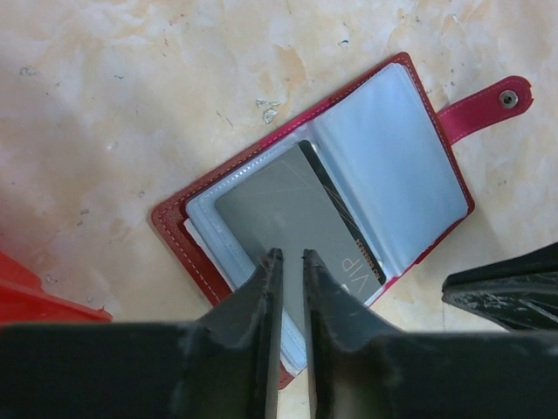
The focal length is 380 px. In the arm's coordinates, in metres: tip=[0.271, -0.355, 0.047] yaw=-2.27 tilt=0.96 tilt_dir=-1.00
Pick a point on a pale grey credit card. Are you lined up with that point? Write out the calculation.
Pale grey credit card: pixel (282, 210)
Where the gripper would land, going straight down: (265, 252)
Error right in the picture ≈ 0.004 m
Error up in the picture ≈ 0.020 m
Picture right, in the arm's axes = (cos(yaw), sin(yaw)) = (cos(-2.27), sin(-2.27)) = (-0.644, -0.765)
Picture up, in the arm's axes = (-sin(yaw), cos(yaw)) = (0.765, -0.644)
Move = error right · picture right + error up · picture up = 0.004 · (-0.644, -0.765) + 0.020 · (0.765, -0.644) = (0.013, -0.016) m
Target = tip + move = (0.271, -0.355) + (0.013, -0.016) = (0.284, -0.371) m
Length of the move = √(0.013² + (-0.016)²) = 0.021 m
Lined up (within 0.02 m)? 0.021 ≥ 0.02, so no
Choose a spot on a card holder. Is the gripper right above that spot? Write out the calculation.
Card holder: pixel (369, 130)
Where the gripper would land, going straight down: (265, 252)
Error right in the picture ≈ 0.051 m
Error up in the picture ≈ 0.061 m
Picture right, in the arm's axes = (cos(yaw), sin(yaw)) = (cos(-2.27), sin(-2.27)) = (-0.644, -0.765)
Picture up, in the arm's axes = (-sin(yaw), cos(yaw)) = (0.765, -0.644)
Move = error right · picture right + error up · picture up = 0.051 · (-0.644, -0.765) + 0.061 · (0.765, -0.644) = (0.014, -0.078) m
Target = tip + move = (0.271, -0.355) + (0.014, -0.078) = (0.285, -0.433) m
Length of the move = √(0.014² + (-0.078)²) = 0.079 m
Lined up (within 0.02 m)? 0.079 ≥ 0.02, so no
